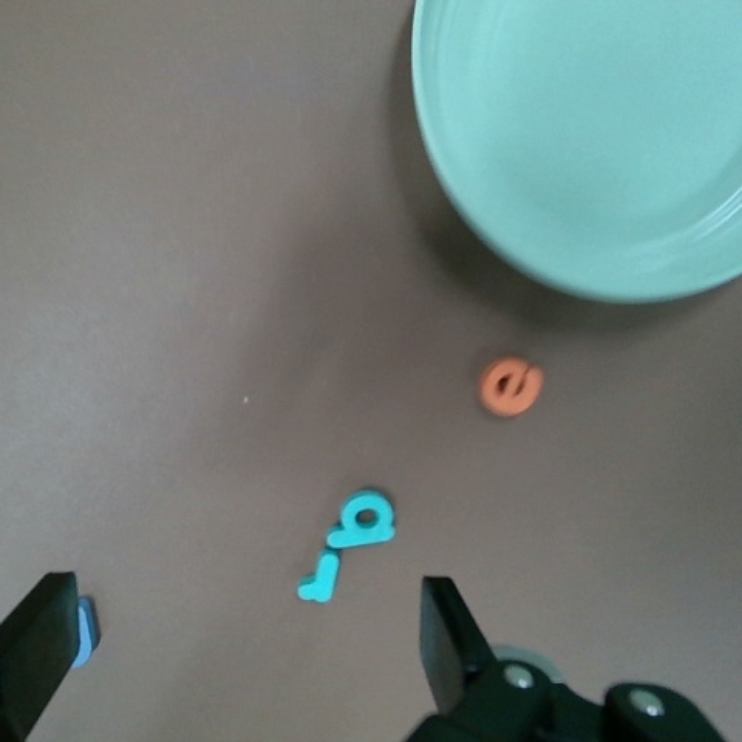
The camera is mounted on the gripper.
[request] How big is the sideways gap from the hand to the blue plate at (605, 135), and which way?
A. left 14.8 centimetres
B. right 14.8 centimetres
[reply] B.
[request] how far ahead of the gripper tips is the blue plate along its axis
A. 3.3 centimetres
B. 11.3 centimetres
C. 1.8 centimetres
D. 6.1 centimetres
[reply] B.
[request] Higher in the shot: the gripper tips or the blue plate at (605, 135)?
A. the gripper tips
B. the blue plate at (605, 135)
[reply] B.
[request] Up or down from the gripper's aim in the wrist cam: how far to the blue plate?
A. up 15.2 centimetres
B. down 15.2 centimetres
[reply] A.
